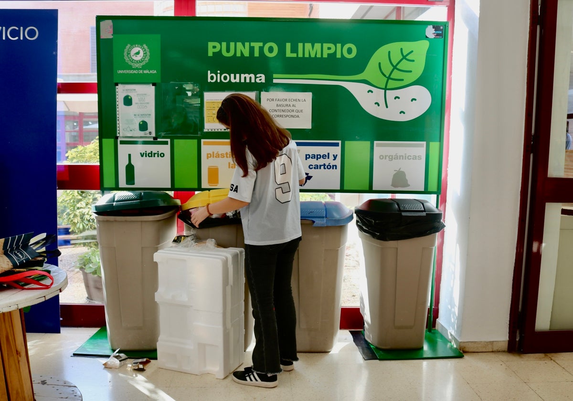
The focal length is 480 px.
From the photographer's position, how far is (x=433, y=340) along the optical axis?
3.44 metres

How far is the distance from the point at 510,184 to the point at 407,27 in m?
1.28

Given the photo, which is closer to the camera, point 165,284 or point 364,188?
point 165,284

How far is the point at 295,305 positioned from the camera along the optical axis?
317cm

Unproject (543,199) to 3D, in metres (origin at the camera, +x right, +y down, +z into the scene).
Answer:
(1.70, 0.00, 3.17)

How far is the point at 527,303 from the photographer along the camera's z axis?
323 cm

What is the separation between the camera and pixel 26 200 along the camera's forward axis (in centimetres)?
338

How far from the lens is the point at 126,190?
3.39 meters

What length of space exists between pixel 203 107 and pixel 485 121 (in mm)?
1894

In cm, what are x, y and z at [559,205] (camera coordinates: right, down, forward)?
(184, 3, 323)

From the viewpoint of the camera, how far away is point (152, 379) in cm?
281

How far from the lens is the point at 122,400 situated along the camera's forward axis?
2.57 meters

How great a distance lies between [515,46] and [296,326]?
2311mm

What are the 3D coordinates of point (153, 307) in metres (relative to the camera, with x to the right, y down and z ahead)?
(-0.88, 0.70, 3.14)

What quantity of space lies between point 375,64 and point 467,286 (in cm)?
165

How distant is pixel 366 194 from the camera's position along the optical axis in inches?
140

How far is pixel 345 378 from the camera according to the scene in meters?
2.87

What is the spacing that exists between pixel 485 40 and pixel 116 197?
258cm

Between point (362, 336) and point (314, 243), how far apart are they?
887mm
